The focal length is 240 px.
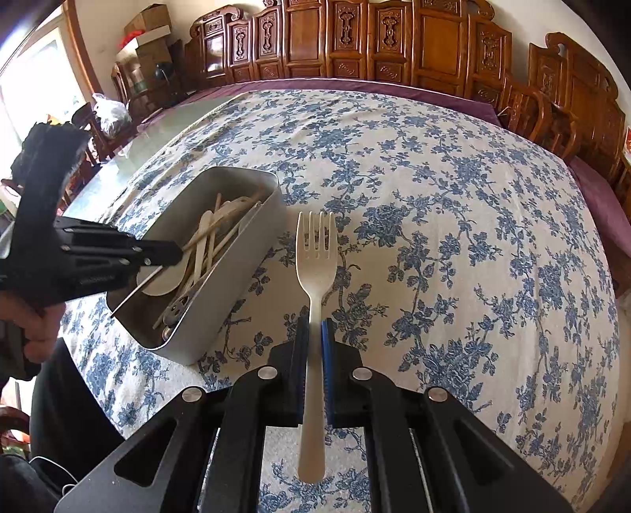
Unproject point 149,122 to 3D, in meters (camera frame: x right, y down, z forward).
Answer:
(-1.034, -0.898, 1.060)

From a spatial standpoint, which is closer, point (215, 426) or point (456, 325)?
point (215, 426)

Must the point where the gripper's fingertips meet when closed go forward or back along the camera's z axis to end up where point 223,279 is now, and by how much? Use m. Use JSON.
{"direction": "forward", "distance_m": 0.063}

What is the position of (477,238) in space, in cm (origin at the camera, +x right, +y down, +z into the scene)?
(18.7, -3.2, 23.1)

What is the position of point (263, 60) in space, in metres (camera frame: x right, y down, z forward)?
(-0.304, -1.233, 1.047)

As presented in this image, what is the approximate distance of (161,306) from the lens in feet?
0.74

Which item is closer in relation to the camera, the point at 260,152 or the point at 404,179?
the point at 404,179

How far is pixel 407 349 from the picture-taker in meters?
0.18

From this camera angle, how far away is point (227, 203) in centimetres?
28.0

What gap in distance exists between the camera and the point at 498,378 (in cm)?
15.1

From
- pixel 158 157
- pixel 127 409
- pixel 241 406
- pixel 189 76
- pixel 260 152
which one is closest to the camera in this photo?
pixel 241 406

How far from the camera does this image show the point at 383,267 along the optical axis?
226 millimetres

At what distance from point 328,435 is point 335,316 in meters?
0.10

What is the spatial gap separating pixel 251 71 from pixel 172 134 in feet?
3.40

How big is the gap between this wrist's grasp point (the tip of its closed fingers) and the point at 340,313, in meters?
0.08

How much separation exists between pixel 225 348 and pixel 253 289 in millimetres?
63

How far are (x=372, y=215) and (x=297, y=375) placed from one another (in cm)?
21.8

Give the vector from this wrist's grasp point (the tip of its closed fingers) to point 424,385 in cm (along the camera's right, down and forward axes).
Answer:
(8.7, 5.9, 3.4)

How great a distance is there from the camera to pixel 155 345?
0.658ft

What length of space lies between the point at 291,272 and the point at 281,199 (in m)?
0.07

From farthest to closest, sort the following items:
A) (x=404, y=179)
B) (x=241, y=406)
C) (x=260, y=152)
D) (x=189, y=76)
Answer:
(x=189, y=76) > (x=260, y=152) > (x=404, y=179) > (x=241, y=406)

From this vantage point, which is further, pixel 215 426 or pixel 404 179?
pixel 404 179

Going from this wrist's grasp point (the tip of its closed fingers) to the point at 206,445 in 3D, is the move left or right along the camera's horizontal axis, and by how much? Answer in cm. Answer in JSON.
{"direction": "left", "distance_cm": 3.3}

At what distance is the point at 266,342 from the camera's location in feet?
0.66

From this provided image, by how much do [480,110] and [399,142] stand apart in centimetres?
77.2

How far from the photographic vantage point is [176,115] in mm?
657

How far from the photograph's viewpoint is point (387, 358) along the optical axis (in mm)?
180
